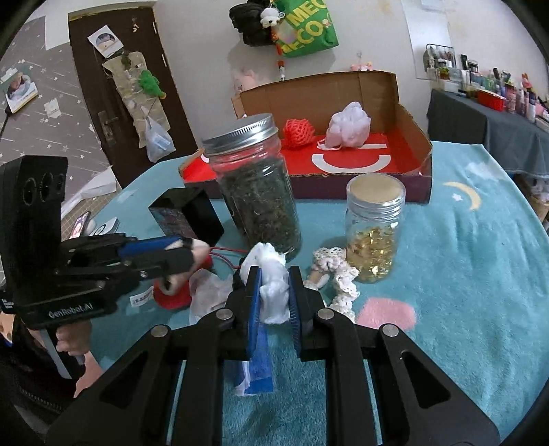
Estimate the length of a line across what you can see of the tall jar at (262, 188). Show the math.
Real size ≈ 5.2 cm
Edges: (224, 197), (289, 182)
Apparent size = √((289 − 224)² + (197 − 182)²) = 67 px
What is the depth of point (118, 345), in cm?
14.7
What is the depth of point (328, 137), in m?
0.37
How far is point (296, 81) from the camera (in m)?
0.39
